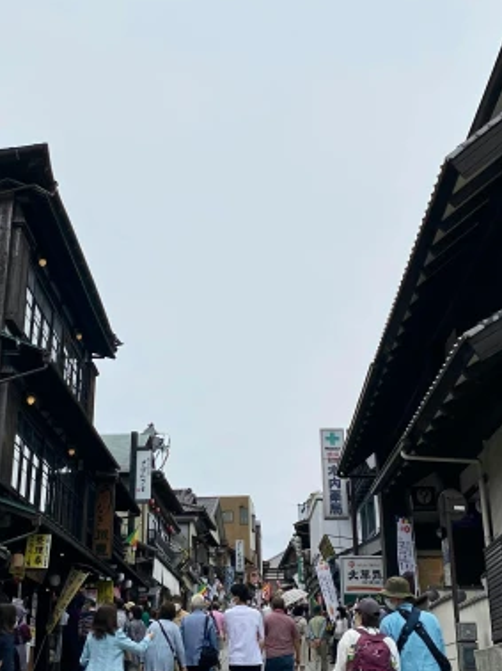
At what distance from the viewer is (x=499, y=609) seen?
11253 millimetres

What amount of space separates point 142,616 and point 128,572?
15.5 meters

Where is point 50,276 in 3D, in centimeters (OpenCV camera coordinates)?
(-560, -166, 2666)

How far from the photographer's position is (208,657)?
14933 mm

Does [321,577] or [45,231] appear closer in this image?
[45,231]

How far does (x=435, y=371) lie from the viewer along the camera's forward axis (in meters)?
18.5

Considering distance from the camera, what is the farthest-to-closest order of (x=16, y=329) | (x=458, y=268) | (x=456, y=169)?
(x=16, y=329), (x=458, y=268), (x=456, y=169)

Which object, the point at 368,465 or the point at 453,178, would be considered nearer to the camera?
the point at 453,178

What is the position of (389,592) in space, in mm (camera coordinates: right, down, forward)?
(1194, 2220, 8612)

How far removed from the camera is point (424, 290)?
16.3 meters

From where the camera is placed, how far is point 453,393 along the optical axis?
12725 mm

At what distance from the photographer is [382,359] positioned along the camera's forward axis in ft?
61.5

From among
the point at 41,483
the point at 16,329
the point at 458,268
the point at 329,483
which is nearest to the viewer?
the point at 458,268

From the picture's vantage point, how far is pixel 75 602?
26058 millimetres

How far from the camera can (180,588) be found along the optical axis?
6282cm

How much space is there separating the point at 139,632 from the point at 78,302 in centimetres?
1261

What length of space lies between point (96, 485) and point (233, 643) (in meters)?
21.2

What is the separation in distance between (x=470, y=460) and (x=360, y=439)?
9.03 metres

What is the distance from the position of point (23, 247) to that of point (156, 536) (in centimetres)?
3431

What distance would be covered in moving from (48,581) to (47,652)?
73.0 inches

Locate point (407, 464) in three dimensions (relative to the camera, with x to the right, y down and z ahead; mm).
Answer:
(2855, 2350, 18103)

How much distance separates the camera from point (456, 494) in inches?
698

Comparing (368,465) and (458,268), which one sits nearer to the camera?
(458,268)
